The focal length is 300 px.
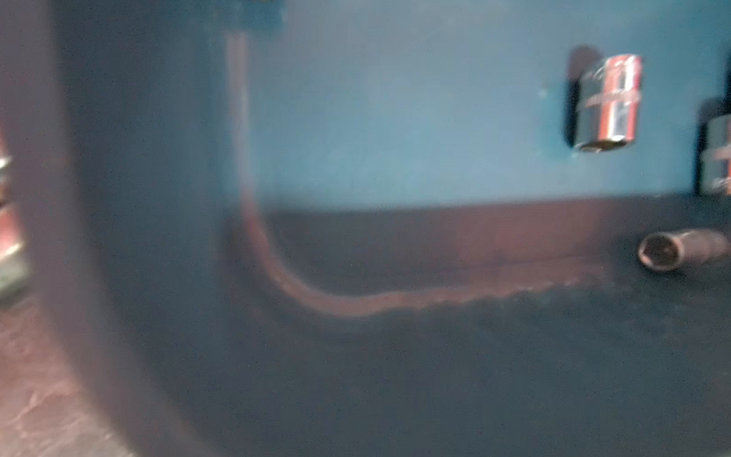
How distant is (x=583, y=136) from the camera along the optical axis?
119 mm

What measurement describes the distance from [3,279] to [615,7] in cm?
21.0

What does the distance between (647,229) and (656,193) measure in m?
0.015

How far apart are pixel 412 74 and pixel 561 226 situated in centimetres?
7.8

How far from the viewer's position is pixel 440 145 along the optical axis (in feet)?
0.354

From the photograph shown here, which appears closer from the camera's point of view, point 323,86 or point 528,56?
point 323,86

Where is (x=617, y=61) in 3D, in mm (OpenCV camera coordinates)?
(83, -52, 112)

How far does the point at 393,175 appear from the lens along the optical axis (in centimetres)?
10.3

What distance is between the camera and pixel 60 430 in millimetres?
76

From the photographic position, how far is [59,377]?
7.6cm

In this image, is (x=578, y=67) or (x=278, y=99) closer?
(x=278, y=99)

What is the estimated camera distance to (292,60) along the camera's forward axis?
0.092 metres

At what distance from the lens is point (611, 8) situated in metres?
0.129

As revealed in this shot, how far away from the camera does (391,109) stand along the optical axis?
0.102 metres

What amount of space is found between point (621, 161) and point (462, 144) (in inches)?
2.83

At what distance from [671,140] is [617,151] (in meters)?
0.029

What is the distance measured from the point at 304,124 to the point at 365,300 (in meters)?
0.056

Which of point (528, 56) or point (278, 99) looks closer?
point (278, 99)

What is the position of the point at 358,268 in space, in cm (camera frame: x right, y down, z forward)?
(-0.3, 1.2, 10.0)

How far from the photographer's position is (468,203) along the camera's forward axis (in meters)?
0.112

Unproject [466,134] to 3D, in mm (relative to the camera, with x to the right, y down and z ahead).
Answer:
(34, -30, 111)
